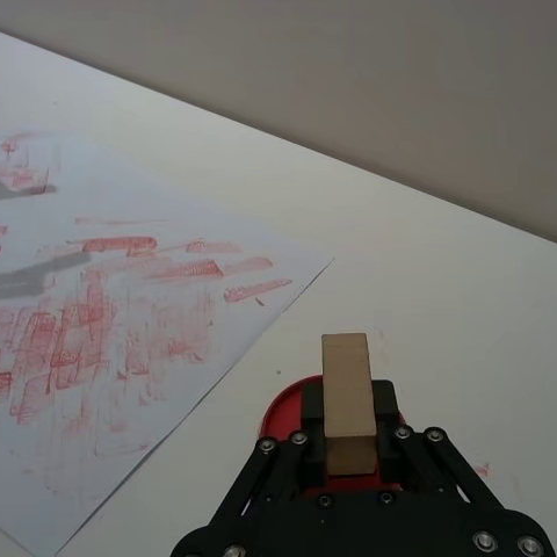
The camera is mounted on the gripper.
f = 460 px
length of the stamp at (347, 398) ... 49 millimetres
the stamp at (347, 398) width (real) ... 17 millimetres
